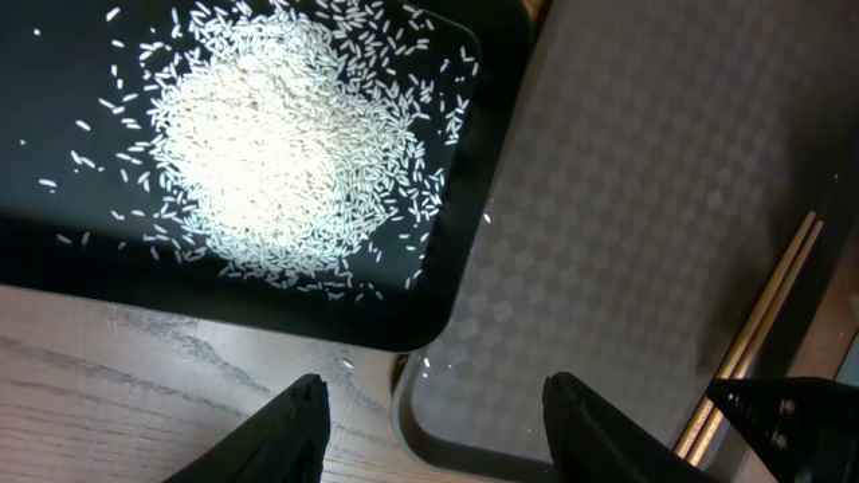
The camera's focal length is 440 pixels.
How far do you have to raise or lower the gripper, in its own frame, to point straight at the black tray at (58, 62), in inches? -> It's 2.3 in up.
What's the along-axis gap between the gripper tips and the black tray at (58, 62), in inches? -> 5.4 in.
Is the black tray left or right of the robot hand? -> Easy: left.
